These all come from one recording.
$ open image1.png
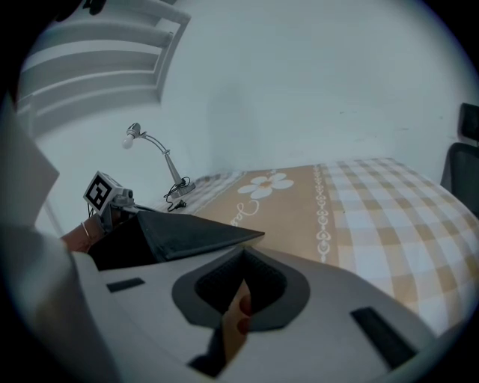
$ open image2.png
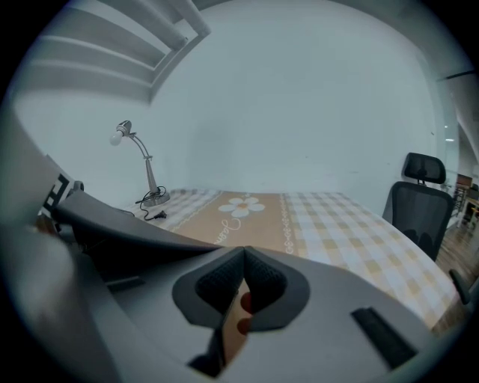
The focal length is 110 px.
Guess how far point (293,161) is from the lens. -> It's about 50.8 cm away.
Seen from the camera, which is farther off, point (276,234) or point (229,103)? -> Point (229,103), it's more distant.
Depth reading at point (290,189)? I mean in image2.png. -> 54.9 cm.
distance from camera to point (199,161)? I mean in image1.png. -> 70.0 cm.
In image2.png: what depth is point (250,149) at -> Point (250,149) sits about 53.8 cm away.
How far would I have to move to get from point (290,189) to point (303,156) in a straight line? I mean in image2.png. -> Roughly 17.6 cm.
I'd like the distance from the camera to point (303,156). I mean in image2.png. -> That's 49.0 cm.
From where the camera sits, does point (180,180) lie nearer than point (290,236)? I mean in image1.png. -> No
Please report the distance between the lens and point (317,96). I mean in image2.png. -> Maybe 38.7 cm.
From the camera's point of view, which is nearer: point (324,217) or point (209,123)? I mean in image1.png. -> That's point (324,217).
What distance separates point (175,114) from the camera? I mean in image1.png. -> Approximately 61.9 cm.
